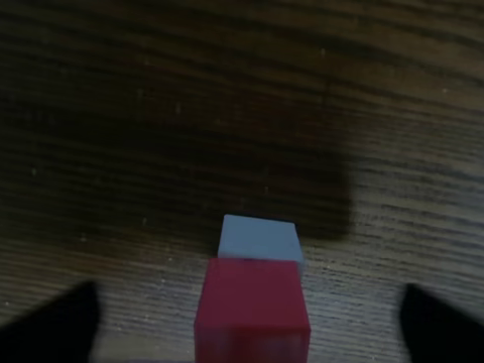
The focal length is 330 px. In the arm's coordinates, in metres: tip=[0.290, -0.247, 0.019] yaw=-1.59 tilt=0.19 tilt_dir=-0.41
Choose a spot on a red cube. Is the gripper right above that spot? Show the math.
Red cube: at (252, 307)
Spot straight below the gripper: (245, 303)
Offset right in the picture ≈ 0.002 m
Offset up in the picture ≈ 0.007 m
Picture right, in the arm's axes = (cos(yaw), sin(yaw)) = (cos(-1.59), sin(-1.59)) = (-0.019, -1.000)
Picture up, in the arm's axes = (-sin(yaw), cos(yaw)) = (1.000, -0.019)
Move = offset right * picture right + offset up * picture up = 0.002 * (-0.019, -1.000) + 0.007 * (1.000, -0.019) = (0.007, -0.002) m
Goal = tip + move = (0.290, -0.247) + (0.007, -0.002) = (0.297, -0.249) m
Distance to move = sqrt(0.007^2 + (-0.002)^2) = 0.007 m
Lined up (within 0.02 m)? 0.007 < 0.02, so yes
